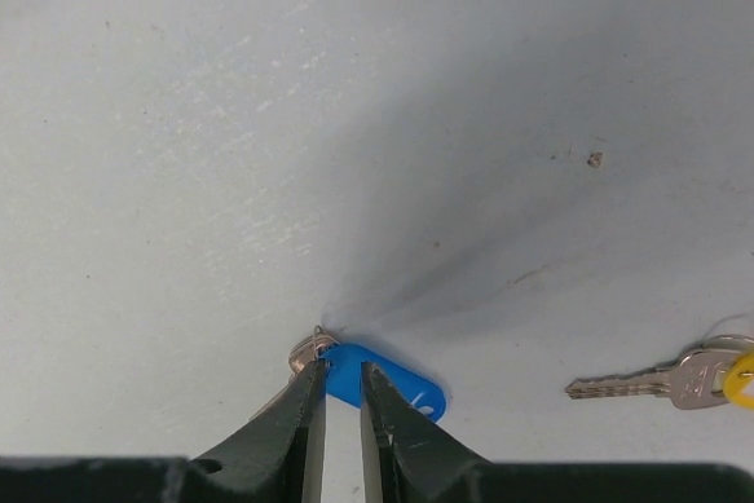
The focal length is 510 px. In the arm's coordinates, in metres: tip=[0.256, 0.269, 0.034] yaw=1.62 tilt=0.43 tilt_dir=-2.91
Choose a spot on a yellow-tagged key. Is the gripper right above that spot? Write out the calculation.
Yellow-tagged key: at (735, 382)
Going straight down, the gripper lands at: (346, 341)
Gap right in the picture ≈ 0.122 m
Gap up in the picture ≈ -0.008 m
Picture right, in the arm's axes = (cos(yaw), sin(yaw)) = (cos(1.62), sin(1.62)) = (-0.049, 0.999)
Picture up, in the arm's axes = (-sin(yaw), cos(yaw)) = (-0.999, -0.049)
Move = gap right × picture right + gap up × picture up = 0.122 × (-0.049, 0.999) + (-0.008) × (-0.999, -0.049) = (0.002, 0.122) m
Goal = tip + move = (0.256, 0.269) + (0.002, 0.122) = (0.258, 0.391) m
Length of the move = √(0.002² + 0.122²) = 0.122 m
Lined up (within 0.02 m)? 0.122 ≥ 0.02, so no
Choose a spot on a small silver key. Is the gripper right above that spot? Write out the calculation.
Small silver key: at (686, 382)
Going straight down, the gripper lands at: (346, 341)
Gap right in the picture ≈ 0.110 m
Gap up in the picture ≈ -0.010 m
Picture right, in the arm's axes = (cos(yaw), sin(yaw)) = (cos(1.62), sin(1.62)) = (-0.049, 0.999)
Picture up, in the arm's axes = (-sin(yaw), cos(yaw)) = (-0.999, -0.049)
Move = gap right × picture right + gap up × picture up = 0.110 × (-0.049, 0.999) + (-0.010) × (-0.999, -0.049) = (0.005, 0.110) m
Goal = tip + move = (0.256, 0.269) + (0.005, 0.110) = (0.261, 0.379) m
Length of the move = √(0.005² + 0.110²) = 0.110 m
Lined up (within 0.02 m)? 0.110 ≥ 0.02, so no
